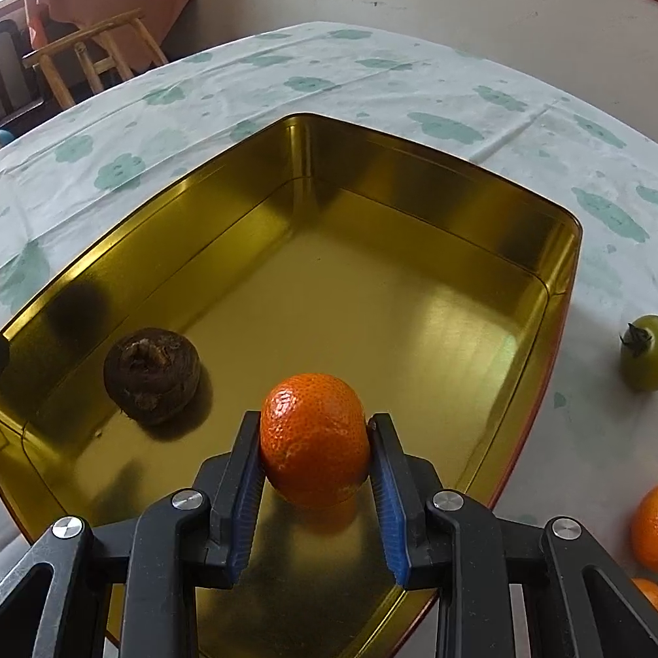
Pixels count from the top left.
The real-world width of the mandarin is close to 28 mm.
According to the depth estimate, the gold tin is 180 mm from the camera.
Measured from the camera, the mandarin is 96 mm away.
